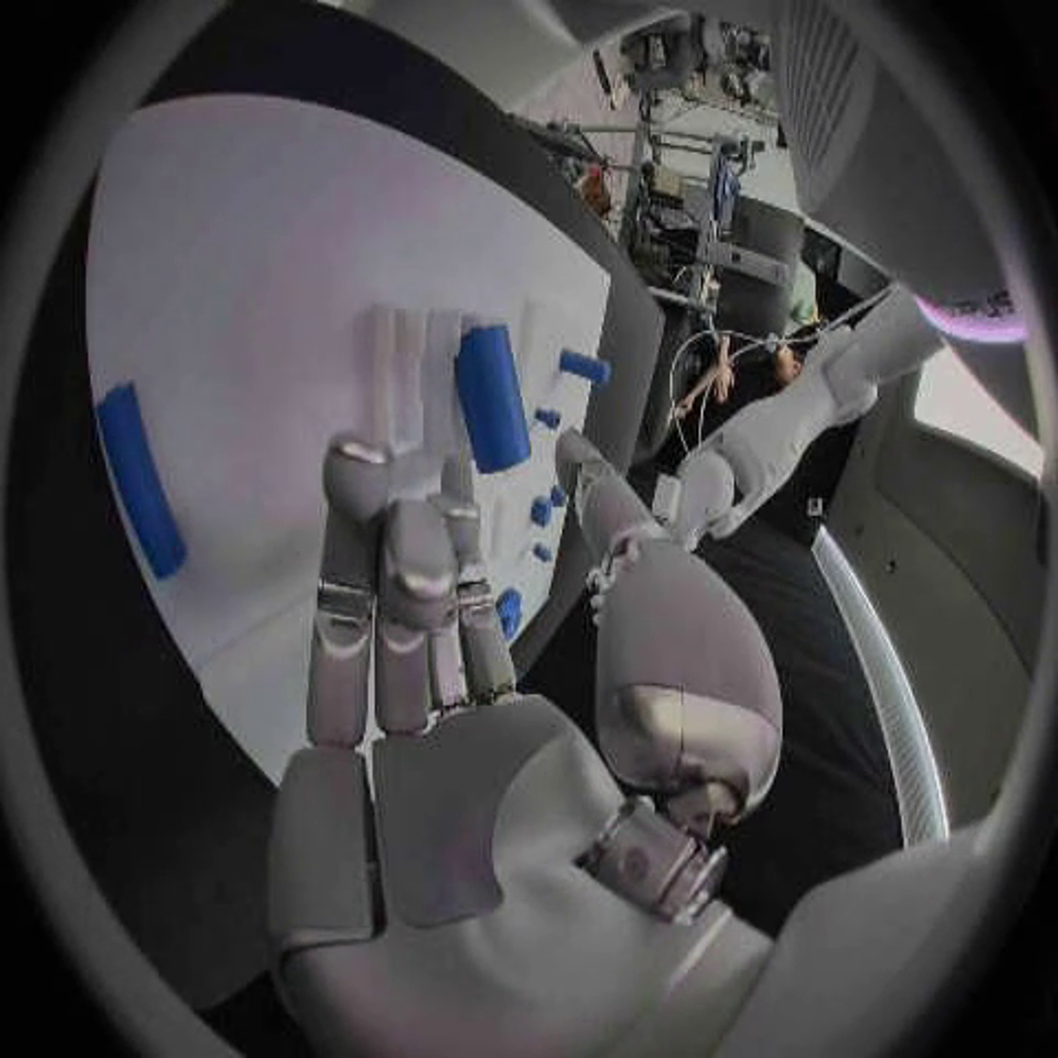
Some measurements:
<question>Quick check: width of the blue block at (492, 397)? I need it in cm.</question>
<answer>2.9</answer>
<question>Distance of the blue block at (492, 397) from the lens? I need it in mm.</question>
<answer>139</answer>
